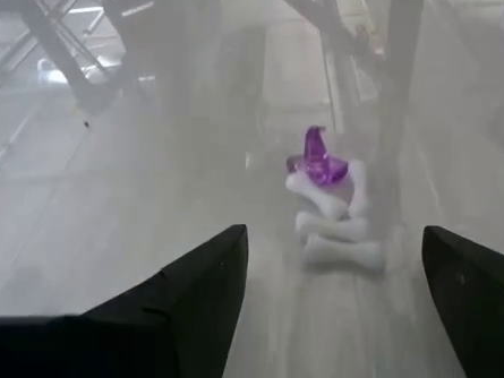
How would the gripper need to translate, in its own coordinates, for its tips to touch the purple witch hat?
0.1 inches to the left, 0.5 inches up, 1.3 inches forward

